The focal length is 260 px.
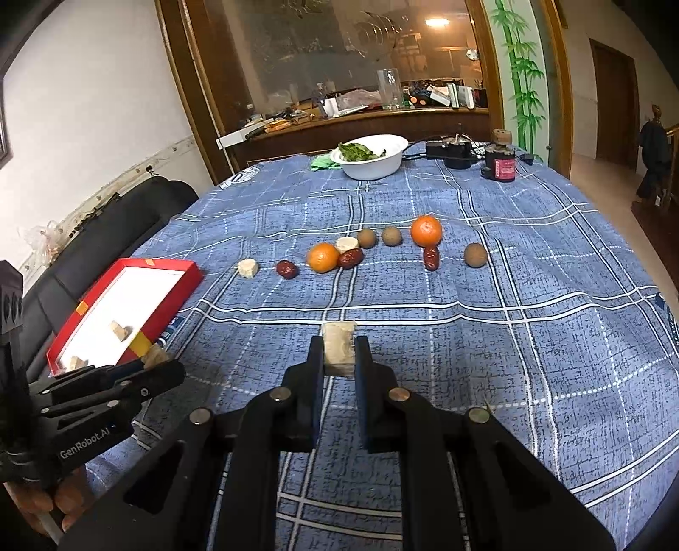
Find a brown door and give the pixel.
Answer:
(613,98)

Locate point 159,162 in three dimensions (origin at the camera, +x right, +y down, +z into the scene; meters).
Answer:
(-1.053, -0.696, 1.181)

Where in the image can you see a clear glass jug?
[390,88]

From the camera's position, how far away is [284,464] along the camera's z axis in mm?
129

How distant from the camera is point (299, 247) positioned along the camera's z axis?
0.31 metres

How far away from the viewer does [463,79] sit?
0.65 metres

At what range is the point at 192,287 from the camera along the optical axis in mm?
301

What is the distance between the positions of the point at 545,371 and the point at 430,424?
136 mm

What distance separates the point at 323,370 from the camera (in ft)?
0.31

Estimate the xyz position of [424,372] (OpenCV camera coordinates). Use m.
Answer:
(0.059, 0.062, 0.160)

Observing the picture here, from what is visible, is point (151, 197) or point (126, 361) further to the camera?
point (151, 197)

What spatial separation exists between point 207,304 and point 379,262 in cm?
18.6

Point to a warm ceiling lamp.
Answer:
(432,21)

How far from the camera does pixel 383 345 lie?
0.18 m

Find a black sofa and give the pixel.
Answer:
[106,237]

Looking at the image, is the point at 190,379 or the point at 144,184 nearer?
the point at 190,379

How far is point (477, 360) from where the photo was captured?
0.500 feet

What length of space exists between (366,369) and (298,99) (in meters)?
1.26

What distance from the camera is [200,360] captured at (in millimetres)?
209

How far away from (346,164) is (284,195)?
14.0 centimetres

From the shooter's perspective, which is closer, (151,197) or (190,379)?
(190,379)
